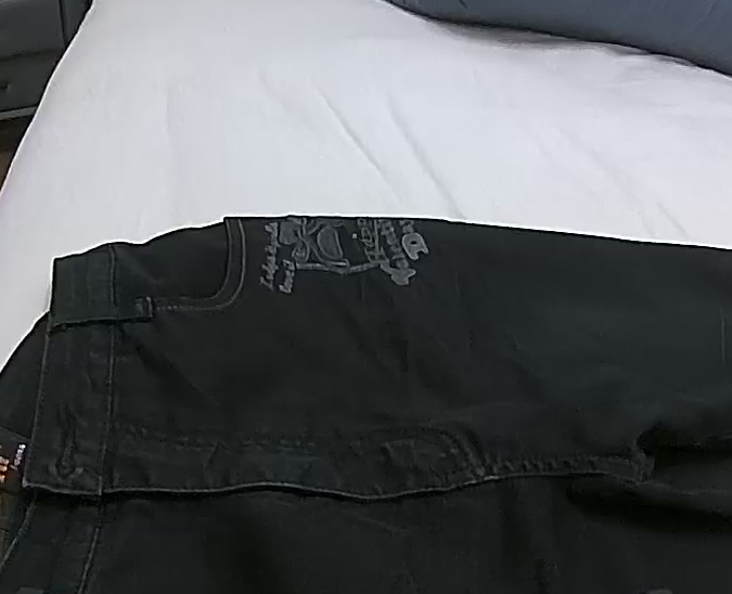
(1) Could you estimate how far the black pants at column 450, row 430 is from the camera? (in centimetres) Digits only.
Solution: 27.0
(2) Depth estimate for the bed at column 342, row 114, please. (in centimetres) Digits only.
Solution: 58.5
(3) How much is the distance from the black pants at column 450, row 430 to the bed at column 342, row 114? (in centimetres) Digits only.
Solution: 38.8
